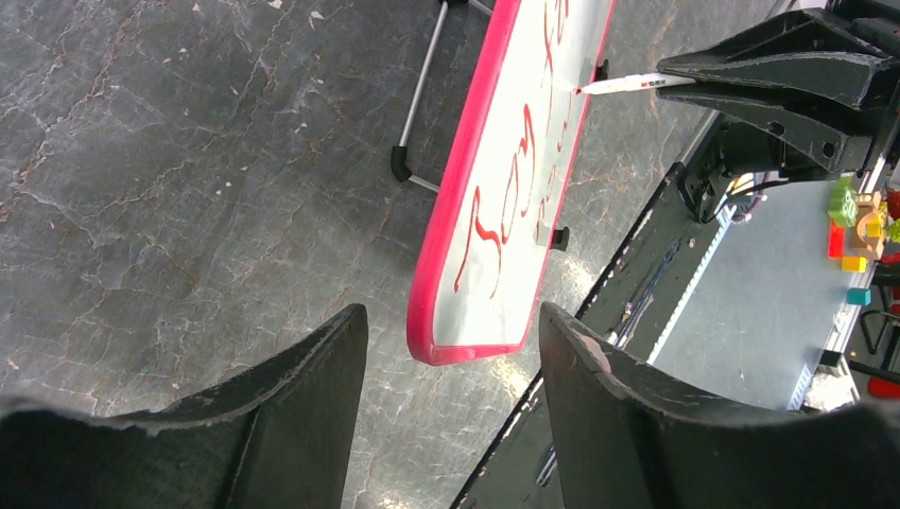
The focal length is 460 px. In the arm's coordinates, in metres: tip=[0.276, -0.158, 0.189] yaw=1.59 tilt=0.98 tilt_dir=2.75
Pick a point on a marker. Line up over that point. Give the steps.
Marker: at (639, 82)
Where the gripper would land: (451, 313)
Gap right in the image ≈ 0.183 m
Gap up in the image ≈ 0.129 m
Image right, in the arm's axes = (cos(yaw), sin(yaw)) = (cos(1.59), sin(1.59)) = (-0.019, 1.000)
Image up, in the arm's axes = (-sin(yaw), cos(yaw)) = (-1.000, -0.019)
Move = gap right × image right + gap up × image up = 0.183 × (-0.019, 1.000) + 0.129 × (-1.000, -0.019) = (-0.132, 0.181) m
New position = tip + move = (0.276, -0.158) + (-0.132, 0.181) = (0.144, 0.023) m
Length of the move = √((-0.132)² + 0.181²) = 0.224 m
Lined up to begin with (within 0.02 m)? 0.224 ≥ 0.02, so no
